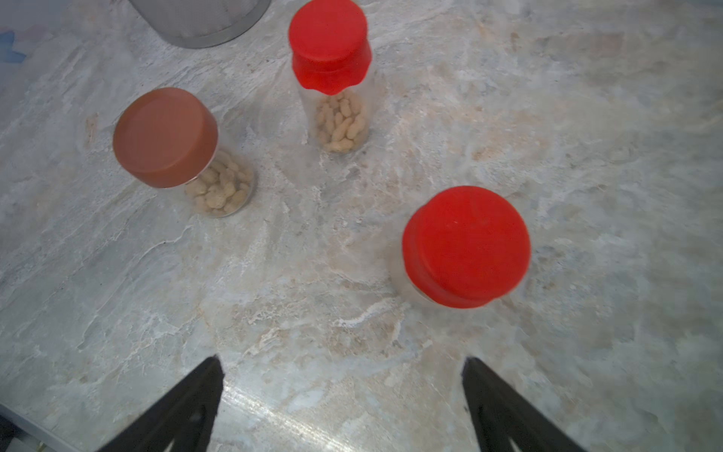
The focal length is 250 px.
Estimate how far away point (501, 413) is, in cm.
7.2
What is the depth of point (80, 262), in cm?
31.0
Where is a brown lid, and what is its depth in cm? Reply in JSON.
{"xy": [167, 132], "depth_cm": 21.6}
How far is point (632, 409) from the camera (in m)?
0.22
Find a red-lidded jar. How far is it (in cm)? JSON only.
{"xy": [460, 255], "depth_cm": 14.5}
